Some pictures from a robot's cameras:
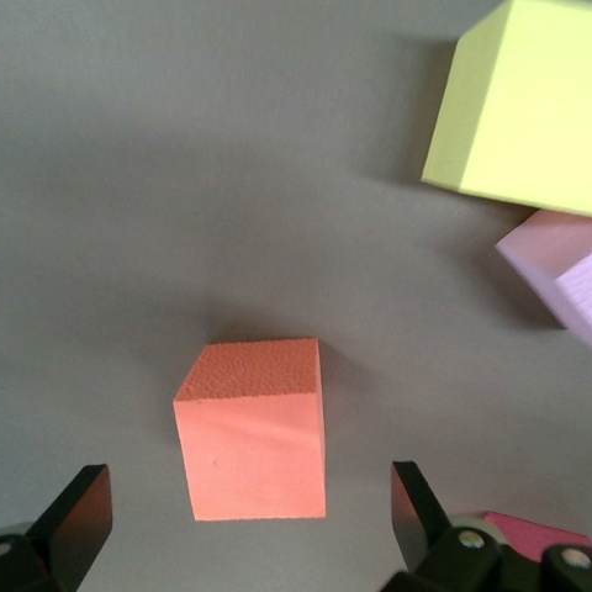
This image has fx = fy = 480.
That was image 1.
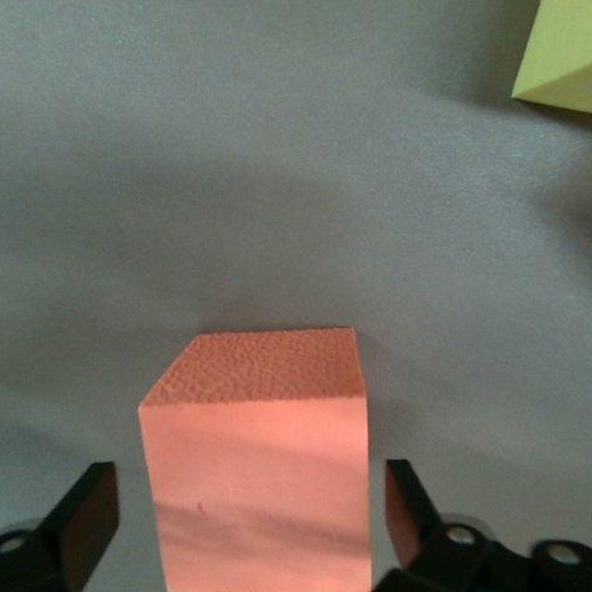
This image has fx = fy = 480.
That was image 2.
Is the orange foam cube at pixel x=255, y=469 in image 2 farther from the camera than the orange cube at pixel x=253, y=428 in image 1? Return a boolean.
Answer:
false
